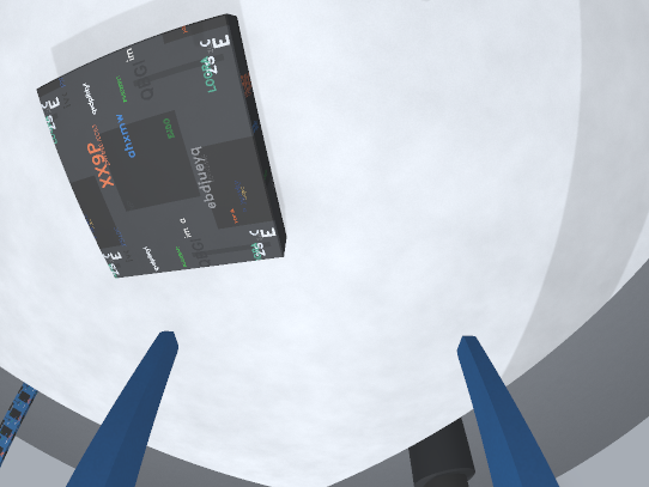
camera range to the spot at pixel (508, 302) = 0.246 metres.
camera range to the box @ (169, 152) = 0.158 metres.
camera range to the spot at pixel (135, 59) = 0.133 metres.
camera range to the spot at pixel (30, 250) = 0.214 metres.
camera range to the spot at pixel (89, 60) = 0.148 metres.
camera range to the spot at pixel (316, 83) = 0.165 metres.
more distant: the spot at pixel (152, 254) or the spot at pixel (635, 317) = The spot at pixel (635, 317).
